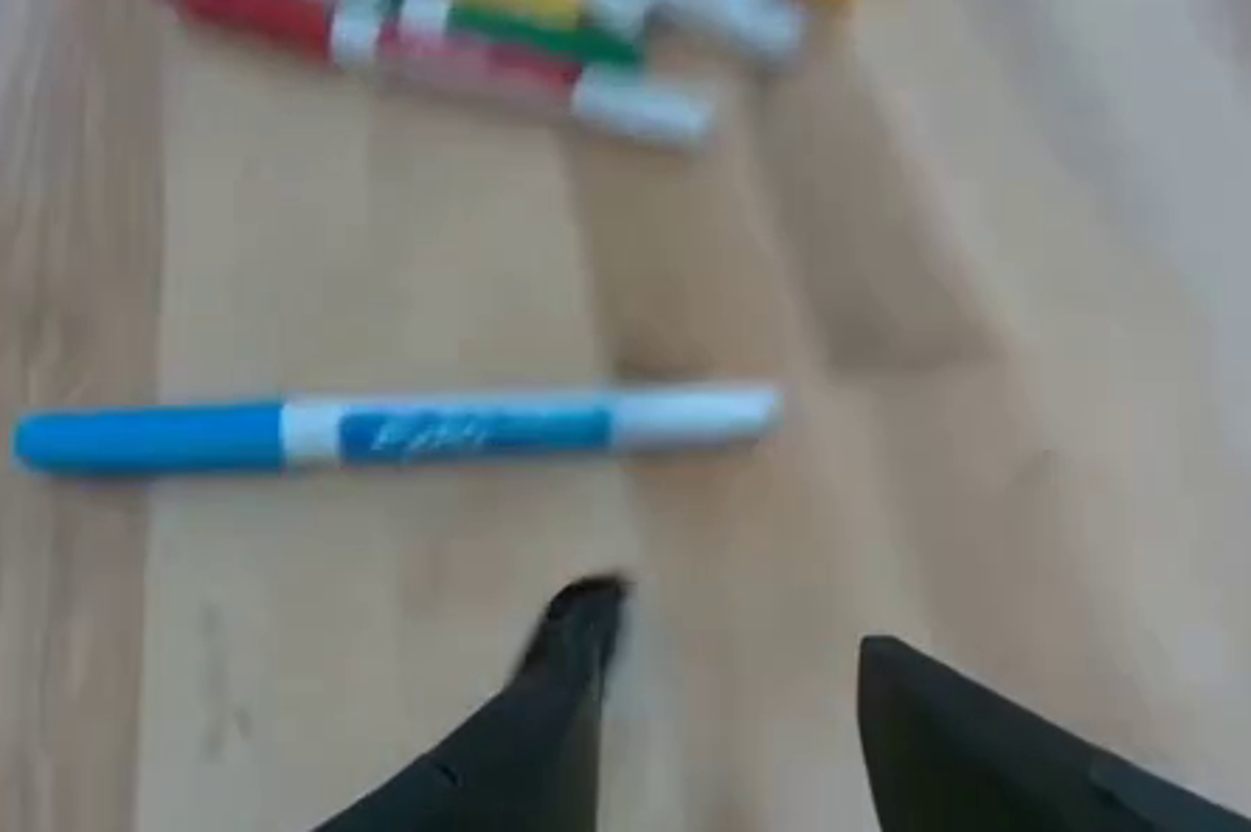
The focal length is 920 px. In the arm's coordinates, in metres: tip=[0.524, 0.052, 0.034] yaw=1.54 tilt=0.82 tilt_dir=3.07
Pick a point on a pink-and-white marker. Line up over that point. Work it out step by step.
Pink-and-white marker: at (465, 66)
Where the gripper would land: (690, 747)
Offset right in the picture ≈ -0.050 m
Offset up in the picture ≈ 0.152 m
Picture right, in the arm's axes = (cos(yaw), sin(yaw)) = (cos(1.54), sin(1.54)) = (0.031, 1.000)
Picture up, in the arm's axes = (-sin(yaw), cos(yaw)) = (-1.000, 0.031)
Move = offset right × picture right + offset up × picture up = -0.050 × (0.031, 1.000) + 0.152 × (-1.000, 0.031) = (-0.154, -0.045) m
Goal = tip + move = (0.524, 0.052) + (-0.154, -0.045) = (0.370, 0.007) m
Distance to move = √((-0.154)² + (-0.045)²) = 0.160 m
Lined up to begin with (within 0.02 m)? 0.160 ≥ 0.02, so no
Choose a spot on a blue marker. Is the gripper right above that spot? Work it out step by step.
Blue marker: at (305, 431)
Where the gripper would land: (690, 747)
Offset right in the picture ≈ -0.069 m
Offset up in the picture ≈ 0.052 m
Picture right, in the arm's axes = (cos(yaw), sin(yaw)) = (cos(1.54), sin(1.54)) = (0.031, 1.000)
Picture up, in the arm's axes = (-sin(yaw), cos(yaw)) = (-1.000, 0.031)
Move = offset right × picture right + offset up × picture up = -0.069 × (0.031, 1.000) + 0.052 × (-1.000, 0.031) = (-0.054, -0.067) m
Goal = tip + move = (0.524, 0.052) + (-0.054, -0.067) = (0.470, -0.015) m
Distance to move = √((-0.054)² + (-0.067)²) = 0.086 m
Lined up (within 0.02 m)? 0.086 ≥ 0.02, so no
